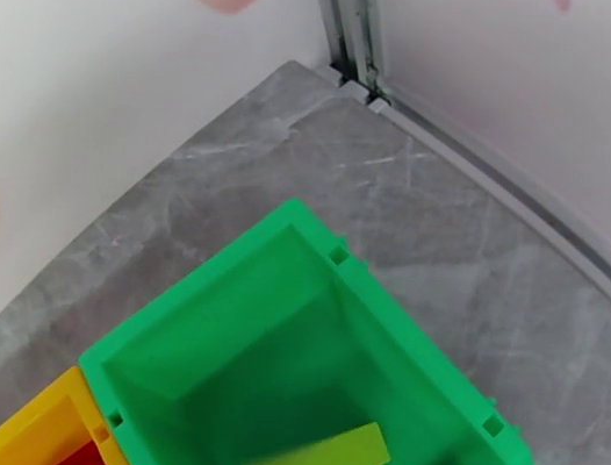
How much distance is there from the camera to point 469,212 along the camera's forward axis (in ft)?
0.921

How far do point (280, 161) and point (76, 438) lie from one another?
8.29 inches

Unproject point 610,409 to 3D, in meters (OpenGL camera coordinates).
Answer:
(0.165, -0.091, -0.209)

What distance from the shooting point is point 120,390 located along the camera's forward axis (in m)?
0.187

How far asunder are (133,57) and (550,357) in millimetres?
295

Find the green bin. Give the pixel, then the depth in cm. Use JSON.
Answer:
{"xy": [207, 310], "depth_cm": 21.2}

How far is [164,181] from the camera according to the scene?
1.085 feet

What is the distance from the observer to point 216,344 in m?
0.238

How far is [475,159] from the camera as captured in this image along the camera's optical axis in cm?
34.2

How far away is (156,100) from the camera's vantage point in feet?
0.997

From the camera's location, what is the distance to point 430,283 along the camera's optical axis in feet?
0.867

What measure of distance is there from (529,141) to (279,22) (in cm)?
19.5

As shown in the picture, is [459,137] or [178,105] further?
[459,137]

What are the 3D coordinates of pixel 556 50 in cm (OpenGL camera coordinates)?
(14.3, 10.5, -23.5)

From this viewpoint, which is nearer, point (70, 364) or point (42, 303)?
point (70, 364)

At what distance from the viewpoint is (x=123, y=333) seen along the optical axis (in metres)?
0.193

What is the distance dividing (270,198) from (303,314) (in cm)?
8.2
